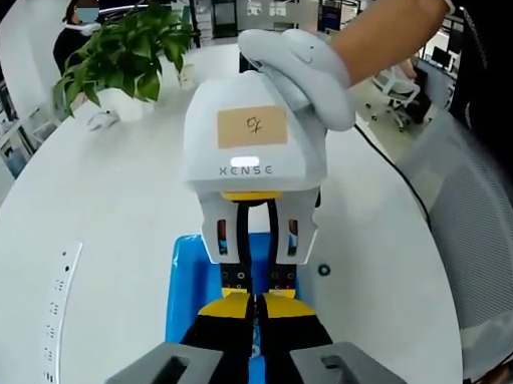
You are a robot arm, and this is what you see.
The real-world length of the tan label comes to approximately 0.026 m.
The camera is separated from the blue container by 0.226 m.
